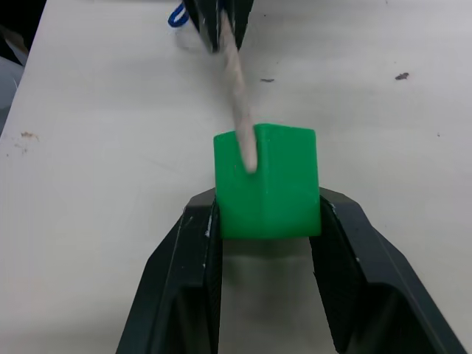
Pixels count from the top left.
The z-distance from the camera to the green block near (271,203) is 7.1 cm.
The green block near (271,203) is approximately 2.8 cm in width.
